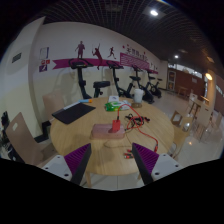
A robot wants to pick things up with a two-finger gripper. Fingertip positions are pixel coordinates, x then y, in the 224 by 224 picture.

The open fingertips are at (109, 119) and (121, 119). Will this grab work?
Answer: Yes

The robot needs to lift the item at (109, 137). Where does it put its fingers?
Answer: [[111, 120], [120, 120]]

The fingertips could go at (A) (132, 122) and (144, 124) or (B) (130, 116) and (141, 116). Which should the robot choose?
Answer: A

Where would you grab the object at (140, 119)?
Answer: [[131, 121], [144, 120]]

